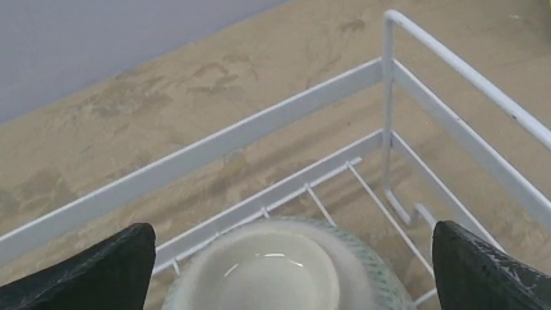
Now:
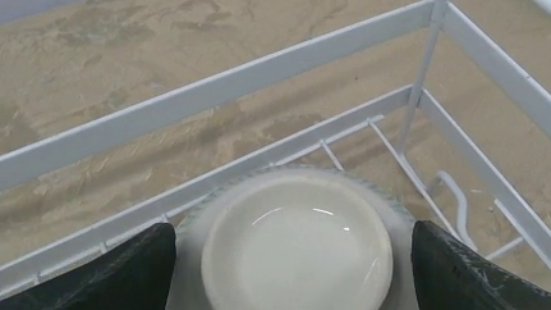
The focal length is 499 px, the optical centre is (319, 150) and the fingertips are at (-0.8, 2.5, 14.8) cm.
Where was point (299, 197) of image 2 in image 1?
[266, 248]
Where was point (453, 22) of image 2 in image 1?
[400, 76]
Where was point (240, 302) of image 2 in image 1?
out of view
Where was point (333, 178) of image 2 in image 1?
[296, 228]
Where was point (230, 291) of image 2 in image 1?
out of view
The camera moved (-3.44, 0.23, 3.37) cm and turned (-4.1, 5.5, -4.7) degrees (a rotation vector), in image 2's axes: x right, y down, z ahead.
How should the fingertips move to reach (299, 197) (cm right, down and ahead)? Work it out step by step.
Same point in image 1: (266, 248)
Lens distortion: small
With the camera's turn undone = (266, 248) rotated by (4.1, -5.5, 4.7) degrees = (211, 206)
Parallax in x = 211 - 299 = -88 px
Pixels from centre = 211 - 319 = -108 px
Depth = (focal length * move right - pixels from centre * move ahead) / parallax = (499 * (-3.44) - (-108) * 3.37) / (-88) = (-1716.56 - (-363.96)) / (-88) = -1352.6 / (-88) = 15.4 cm
Right of the camera = (x - centre x) * depth / focal length = (299 - 319) * 15.4 / 499 = -0.6 cm
Down from the camera = (y - centre y) * depth / focal length = (197 - 150) * 15.4 / 499 = 1.5 cm
From the fingertips = (right, down, depth) - fingertips = (-0.6, 1.5, 15.4) - (-0.8, 2.5, 14.8) = (0.2, -1.0, 0.6) cm
Between the fingers? maybe
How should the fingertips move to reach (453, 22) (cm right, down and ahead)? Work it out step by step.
Same point in image 1: (400, 76)
Lens distortion: small
With the camera's turn undone = (400, 76) rotated by (4.1, -5.5, 4.7) degrees = (359, 45)
Parallax in x = 359 - 453 = -94 px
Pixels from centre = 359 - 319 = 40 px
Depth = (focal length * move right - pixels from centre * move ahead) / parallax = (499 * (-3.44) - 40 * 3.37) / (-94) = (-1716.56 - 134.8) / (-94) = -1851.36 / (-94) = 19.7 cm
Right of the camera = (x - centre x) * depth / focal length = (453 - 319) * 19.7 / 499 = 5.3 cm
Down from the camera = (y - centre y) * depth / focal length = (22 - 150) * 19.7 / 499 = -5.1 cm
From the fingertips = (right, down, depth) - fingertips = (5.3, -5.1, 19.7) - (-0.8, 2.5, 14.8) = (6.1, -7.6, 4.9) cm
Between the fingers? no
